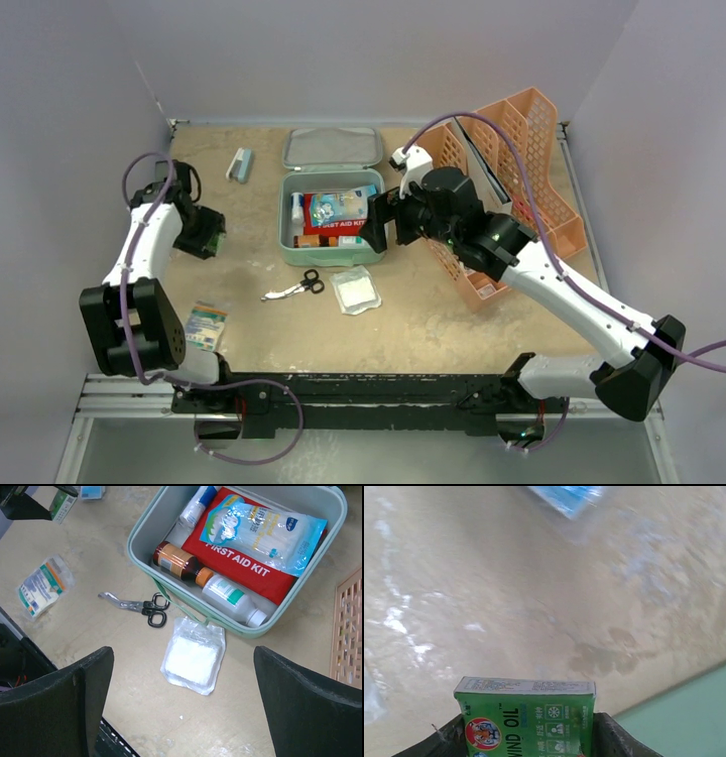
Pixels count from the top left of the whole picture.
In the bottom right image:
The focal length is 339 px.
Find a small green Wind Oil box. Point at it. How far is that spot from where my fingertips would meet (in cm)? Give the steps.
Where the fingertips would meet: pixel (535, 719), depth ≈ 14.8 cm
Small green Wind Oil box: pixel (525, 720), depth ≈ 13.0 cm
Forward = object depth − fingertip depth = 13.0 − 14.8 = -1.8 cm
Right of the fingertips ≈ -0.3 cm
Down from the fingertips ≈ -0.3 cm
Straight-line distance = √(forward² + right² + down²) = √((-1.8)² + (-0.3)² + (-0.3)²) = 1.8 cm
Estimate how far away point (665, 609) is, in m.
0.249
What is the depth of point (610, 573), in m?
0.223
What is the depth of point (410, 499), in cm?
17.3
